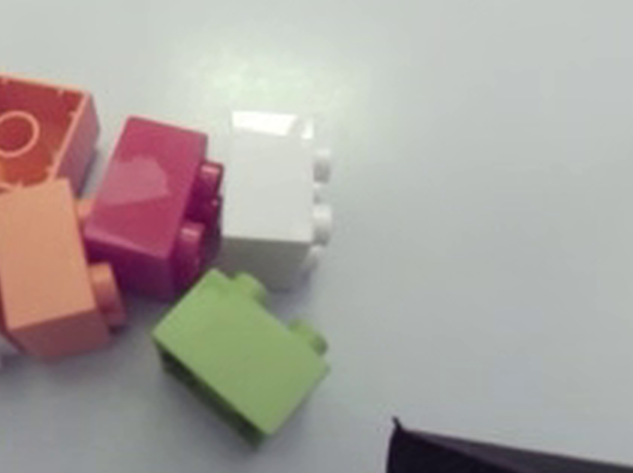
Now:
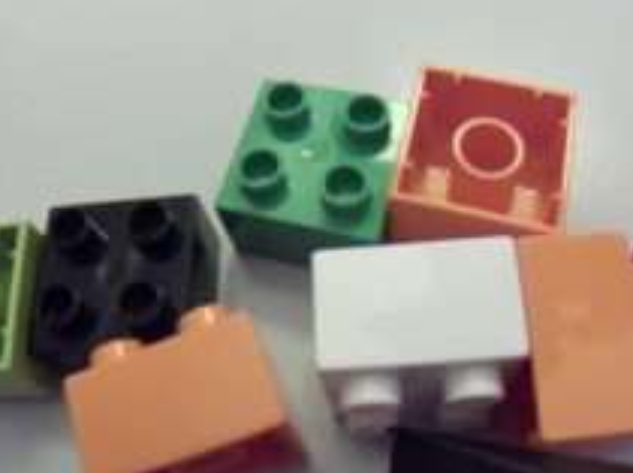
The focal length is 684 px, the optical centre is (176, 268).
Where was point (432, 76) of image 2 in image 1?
out of view
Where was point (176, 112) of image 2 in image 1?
out of view
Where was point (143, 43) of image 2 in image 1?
out of view
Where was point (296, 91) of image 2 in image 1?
out of view
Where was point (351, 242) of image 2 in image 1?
out of view
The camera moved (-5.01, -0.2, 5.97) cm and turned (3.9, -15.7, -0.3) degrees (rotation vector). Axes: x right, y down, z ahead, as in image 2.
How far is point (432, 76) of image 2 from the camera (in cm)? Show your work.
Same point in image 1: out of view, so can't triangulate
Depth by eye ≈ 12.0 cm
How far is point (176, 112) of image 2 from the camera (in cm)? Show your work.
Same point in image 1: out of view, so can't triangulate
Depth by eye ≈ 16.4 cm
